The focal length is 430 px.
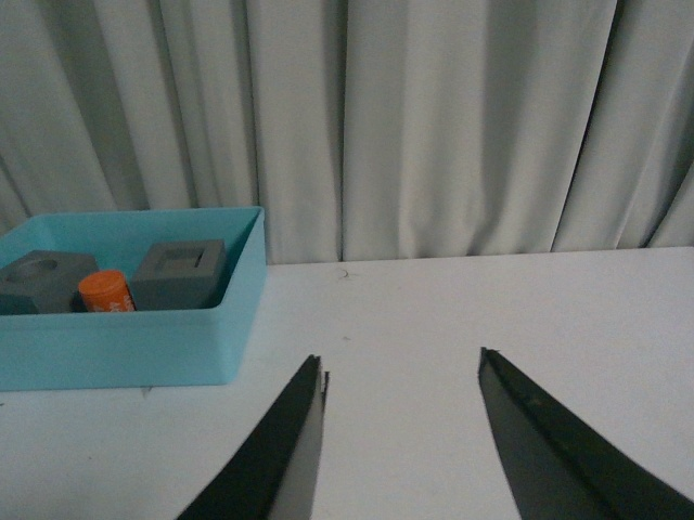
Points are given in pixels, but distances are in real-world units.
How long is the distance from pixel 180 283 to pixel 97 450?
7.00 inches

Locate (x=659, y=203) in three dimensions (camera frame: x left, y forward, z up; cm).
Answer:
(-46.4, 63.5, 9.3)

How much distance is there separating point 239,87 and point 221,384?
342mm

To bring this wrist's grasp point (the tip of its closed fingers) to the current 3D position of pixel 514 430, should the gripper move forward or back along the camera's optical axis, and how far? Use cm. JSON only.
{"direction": "back", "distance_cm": 1.9}

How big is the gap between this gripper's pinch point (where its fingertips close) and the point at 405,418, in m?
0.338

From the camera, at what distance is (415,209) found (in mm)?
628

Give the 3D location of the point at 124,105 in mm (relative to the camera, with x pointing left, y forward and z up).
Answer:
(266, 510, 190)

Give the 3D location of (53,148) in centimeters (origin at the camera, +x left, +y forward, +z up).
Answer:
(37.2, 54.1, 14.8)

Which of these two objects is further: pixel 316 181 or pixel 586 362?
pixel 316 181

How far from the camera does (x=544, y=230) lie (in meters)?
0.647

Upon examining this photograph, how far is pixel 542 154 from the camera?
57.4cm

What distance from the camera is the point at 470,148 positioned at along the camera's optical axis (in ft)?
1.913

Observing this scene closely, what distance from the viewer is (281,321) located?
0.543 metres

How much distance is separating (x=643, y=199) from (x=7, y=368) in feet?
2.707

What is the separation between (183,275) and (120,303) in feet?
0.248

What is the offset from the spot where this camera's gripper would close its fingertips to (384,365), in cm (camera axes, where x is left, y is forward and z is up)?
(-3.2, 37.2, -8.7)

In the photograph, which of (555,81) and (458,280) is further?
(458,280)

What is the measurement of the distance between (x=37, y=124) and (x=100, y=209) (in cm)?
12.7

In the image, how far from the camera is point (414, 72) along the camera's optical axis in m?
0.506

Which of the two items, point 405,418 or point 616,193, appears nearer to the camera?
point 405,418

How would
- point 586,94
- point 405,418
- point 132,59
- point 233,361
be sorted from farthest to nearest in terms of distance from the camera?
point 586,94 > point 132,59 > point 233,361 > point 405,418

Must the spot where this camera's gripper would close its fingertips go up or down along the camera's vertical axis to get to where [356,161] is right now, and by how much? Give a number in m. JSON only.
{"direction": "up", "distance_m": 0.159}

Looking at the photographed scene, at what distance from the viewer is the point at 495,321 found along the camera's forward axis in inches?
21.09

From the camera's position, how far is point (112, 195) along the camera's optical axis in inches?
23.64

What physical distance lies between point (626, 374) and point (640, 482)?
18.75 inches

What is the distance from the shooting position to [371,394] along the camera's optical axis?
1.438 feet

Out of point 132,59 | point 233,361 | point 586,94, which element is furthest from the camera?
point 586,94
